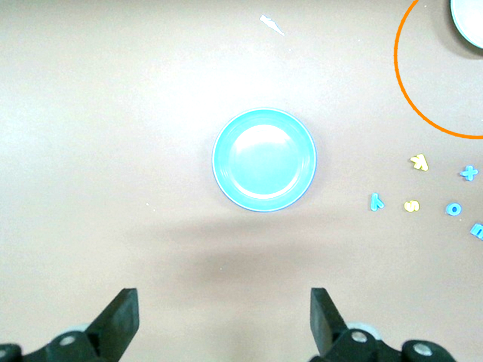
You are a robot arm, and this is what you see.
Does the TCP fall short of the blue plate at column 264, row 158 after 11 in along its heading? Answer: yes
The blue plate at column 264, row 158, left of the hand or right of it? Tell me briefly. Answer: Right, no doubt.
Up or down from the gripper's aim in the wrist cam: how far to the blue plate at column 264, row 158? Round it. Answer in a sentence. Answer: Move 3 in up.
